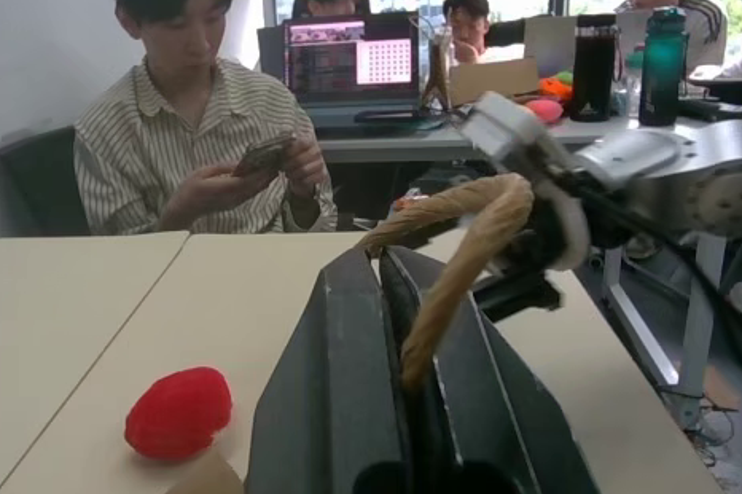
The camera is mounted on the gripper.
What distance separates the red toy from the camera in inches?
16.2 inches
Give me the width of the red toy, please. [inches]
2.9 inches
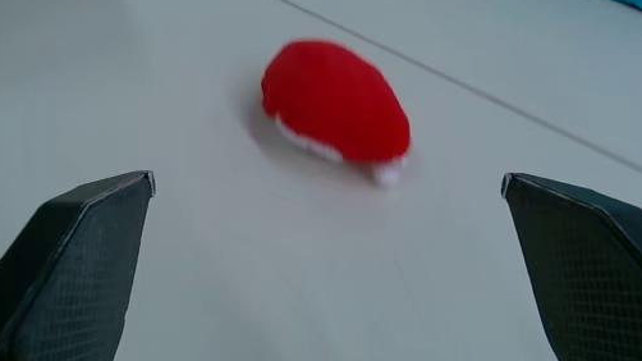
What distance separates the red toy from the camera in inches?
8.0 inches
